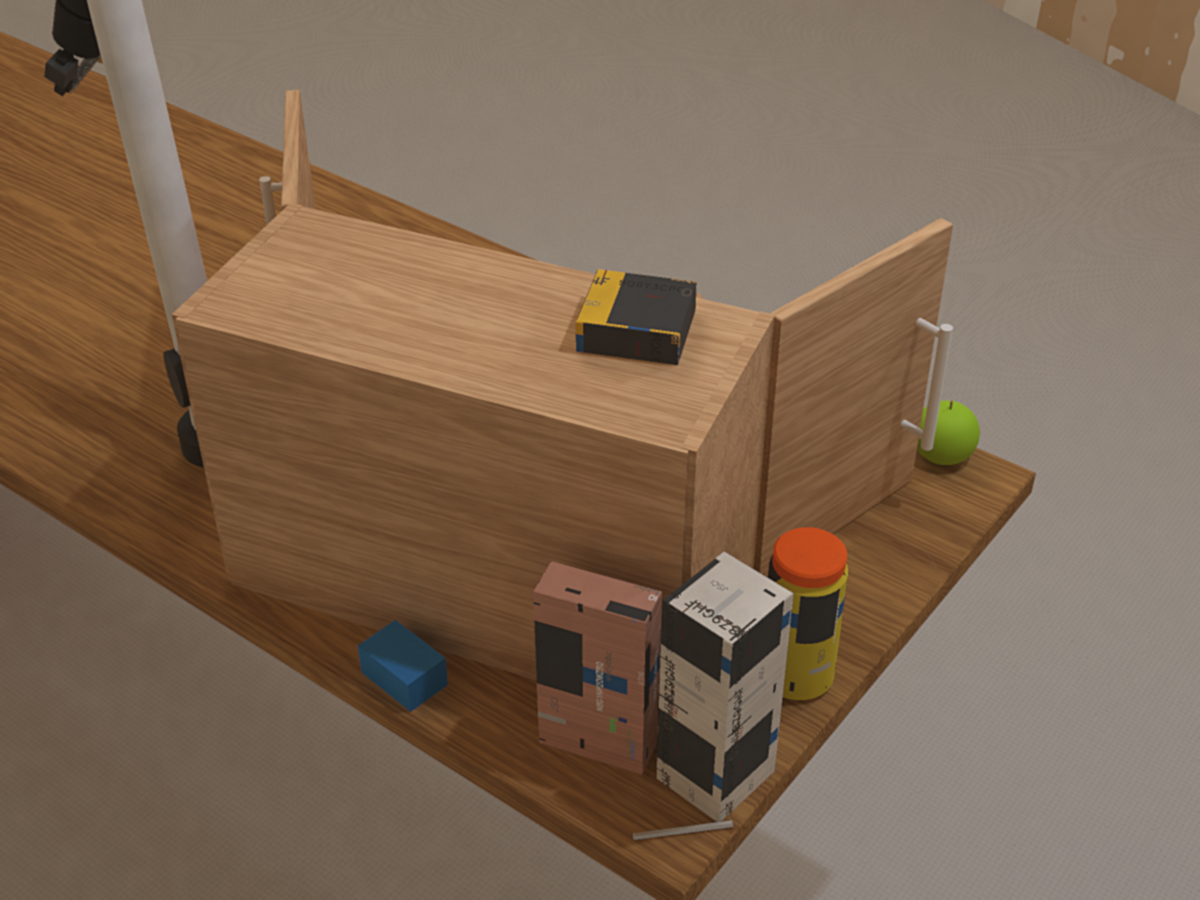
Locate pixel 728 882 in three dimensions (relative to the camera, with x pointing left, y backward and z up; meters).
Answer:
(-0.177, -2.212, -0.595)

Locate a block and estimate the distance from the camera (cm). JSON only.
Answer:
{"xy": [403, 665], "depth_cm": 135.7}

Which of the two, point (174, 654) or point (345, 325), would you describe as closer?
point (345, 325)

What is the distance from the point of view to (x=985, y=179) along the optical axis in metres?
3.643

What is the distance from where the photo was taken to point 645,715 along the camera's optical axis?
4.162 ft

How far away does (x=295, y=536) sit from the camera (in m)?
1.399

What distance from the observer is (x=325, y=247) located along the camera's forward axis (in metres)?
1.367

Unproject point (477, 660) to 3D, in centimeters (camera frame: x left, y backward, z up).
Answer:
(10.7, -140.5, -18.4)

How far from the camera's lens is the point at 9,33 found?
4223 mm

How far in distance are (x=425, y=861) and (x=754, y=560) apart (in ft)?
3.236

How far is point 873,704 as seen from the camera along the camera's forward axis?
245.6 centimetres

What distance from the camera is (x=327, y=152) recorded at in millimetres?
3743

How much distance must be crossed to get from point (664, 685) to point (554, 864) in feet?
3.566

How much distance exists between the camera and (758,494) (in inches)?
55.37

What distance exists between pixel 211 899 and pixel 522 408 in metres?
1.275

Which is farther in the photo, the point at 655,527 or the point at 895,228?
the point at 895,228

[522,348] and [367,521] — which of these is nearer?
[522,348]

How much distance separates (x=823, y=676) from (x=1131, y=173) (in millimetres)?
2655
